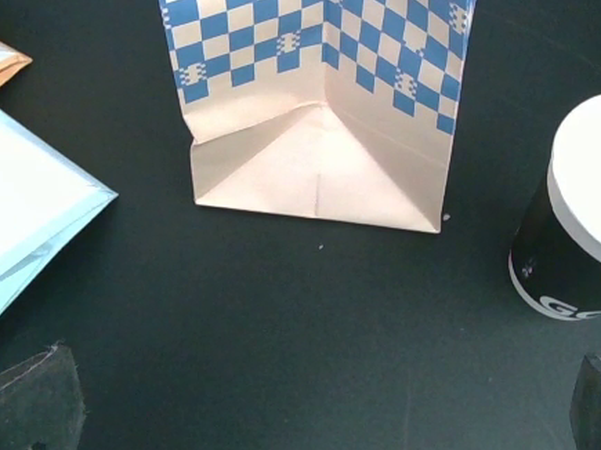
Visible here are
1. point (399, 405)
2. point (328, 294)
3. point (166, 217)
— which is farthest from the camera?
point (166, 217)

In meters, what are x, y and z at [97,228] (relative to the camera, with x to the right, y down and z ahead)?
(-0.124, 0.002, 0.338)

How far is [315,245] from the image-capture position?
32.7cm

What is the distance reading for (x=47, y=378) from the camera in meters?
0.09

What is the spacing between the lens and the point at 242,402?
0.950 feet

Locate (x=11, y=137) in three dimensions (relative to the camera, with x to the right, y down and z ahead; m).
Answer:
(-0.176, -0.054, 0.334)

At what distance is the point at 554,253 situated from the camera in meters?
0.24

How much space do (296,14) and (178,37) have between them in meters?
0.05

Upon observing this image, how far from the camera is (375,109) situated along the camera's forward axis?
0.26 m

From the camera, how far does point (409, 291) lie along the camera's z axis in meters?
0.31

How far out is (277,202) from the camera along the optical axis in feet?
1.09

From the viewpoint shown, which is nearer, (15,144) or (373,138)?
(373,138)

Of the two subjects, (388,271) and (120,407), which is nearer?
(120,407)

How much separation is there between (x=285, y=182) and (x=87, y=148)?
14.2cm

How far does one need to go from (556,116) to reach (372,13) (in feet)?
0.66

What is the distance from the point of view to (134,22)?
415 millimetres

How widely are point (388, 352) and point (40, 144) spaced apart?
0.25 meters

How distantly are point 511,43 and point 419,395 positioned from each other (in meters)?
0.27

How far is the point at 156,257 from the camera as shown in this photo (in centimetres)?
32.8

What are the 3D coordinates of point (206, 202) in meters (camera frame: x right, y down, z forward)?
(-0.058, -0.014, 0.339)

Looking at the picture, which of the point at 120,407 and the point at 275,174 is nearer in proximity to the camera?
the point at 120,407

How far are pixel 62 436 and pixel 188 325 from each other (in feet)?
0.71

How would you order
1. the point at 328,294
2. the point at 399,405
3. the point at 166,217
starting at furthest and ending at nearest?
the point at 166,217 > the point at 328,294 > the point at 399,405
